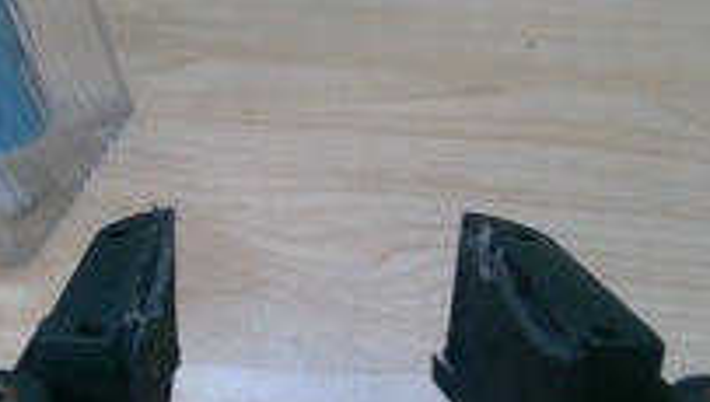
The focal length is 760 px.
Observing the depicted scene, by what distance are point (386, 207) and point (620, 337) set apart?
14.8cm

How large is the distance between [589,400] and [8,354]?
0.575 ft

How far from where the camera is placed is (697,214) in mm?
209

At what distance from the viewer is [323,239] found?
0.713ft

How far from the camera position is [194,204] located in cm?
23.3

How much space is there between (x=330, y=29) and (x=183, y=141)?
0.235 feet

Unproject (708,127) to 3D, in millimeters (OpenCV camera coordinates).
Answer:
(98, -20, 230)

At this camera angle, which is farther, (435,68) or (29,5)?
(435,68)

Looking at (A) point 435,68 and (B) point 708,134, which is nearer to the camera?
(B) point 708,134

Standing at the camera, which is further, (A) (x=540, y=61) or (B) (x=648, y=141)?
(A) (x=540, y=61)

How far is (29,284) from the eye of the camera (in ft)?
0.714

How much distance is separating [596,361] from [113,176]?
0.201 meters

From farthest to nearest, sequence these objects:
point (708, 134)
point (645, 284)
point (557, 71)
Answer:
1. point (557, 71)
2. point (708, 134)
3. point (645, 284)

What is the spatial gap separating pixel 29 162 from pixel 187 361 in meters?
0.077

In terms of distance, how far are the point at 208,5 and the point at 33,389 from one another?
0.862 feet

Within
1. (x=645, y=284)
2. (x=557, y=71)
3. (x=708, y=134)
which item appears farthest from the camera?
(x=557, y=71)

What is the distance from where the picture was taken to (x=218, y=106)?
26.3 cm

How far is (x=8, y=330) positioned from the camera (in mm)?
207

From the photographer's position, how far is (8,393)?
0.215 ft

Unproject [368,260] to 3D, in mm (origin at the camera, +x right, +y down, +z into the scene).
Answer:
(3, 17, 210)

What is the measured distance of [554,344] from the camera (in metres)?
0.079

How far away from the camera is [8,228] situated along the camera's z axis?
0.694ft

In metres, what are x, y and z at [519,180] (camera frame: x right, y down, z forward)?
(0.045, -0.006, 0.224)
